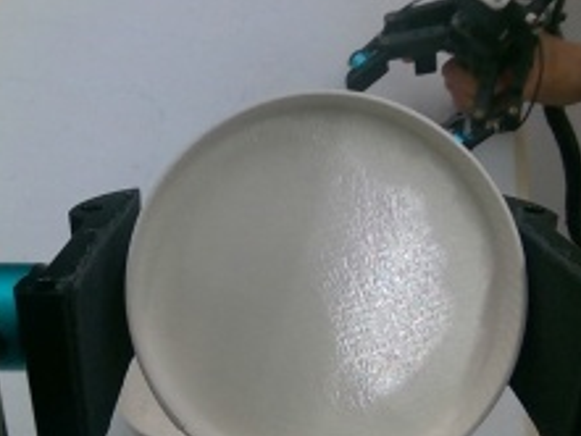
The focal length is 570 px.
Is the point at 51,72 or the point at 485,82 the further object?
the point at 51,72

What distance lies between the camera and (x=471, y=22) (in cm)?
40.7

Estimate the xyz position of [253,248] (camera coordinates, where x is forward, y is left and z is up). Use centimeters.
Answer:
(8.4, 0.6, -0.4)

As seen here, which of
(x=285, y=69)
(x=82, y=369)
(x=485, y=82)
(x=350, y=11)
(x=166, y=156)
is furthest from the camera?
(x=350, y=11)

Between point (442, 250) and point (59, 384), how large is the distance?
0.186 feet

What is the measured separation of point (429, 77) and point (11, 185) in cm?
37.8

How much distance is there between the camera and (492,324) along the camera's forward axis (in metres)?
0.083

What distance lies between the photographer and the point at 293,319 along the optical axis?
0.082m

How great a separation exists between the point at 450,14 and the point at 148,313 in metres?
0.404

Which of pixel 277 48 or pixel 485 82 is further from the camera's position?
pixel 277 48

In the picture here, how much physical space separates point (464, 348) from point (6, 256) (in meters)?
0.420

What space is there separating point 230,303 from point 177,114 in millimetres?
435

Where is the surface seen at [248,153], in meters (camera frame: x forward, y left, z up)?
(0.086, 0.006, 0.010)

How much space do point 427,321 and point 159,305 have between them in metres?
0.039

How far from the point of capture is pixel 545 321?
0.082 meters

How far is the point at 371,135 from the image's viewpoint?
87mm

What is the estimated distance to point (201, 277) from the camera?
8.3 centimetres

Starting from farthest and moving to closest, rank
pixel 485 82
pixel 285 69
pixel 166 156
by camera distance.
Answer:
pixel 285 69 → pixel 166 156 → pixel 485 82

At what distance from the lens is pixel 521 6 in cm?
39.6

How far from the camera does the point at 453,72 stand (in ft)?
1.475

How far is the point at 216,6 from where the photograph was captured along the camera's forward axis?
1.827ft

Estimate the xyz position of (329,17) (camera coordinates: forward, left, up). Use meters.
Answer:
(0.559, -0.037, 0.195)

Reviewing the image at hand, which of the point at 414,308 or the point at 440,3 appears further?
the point at 440,3
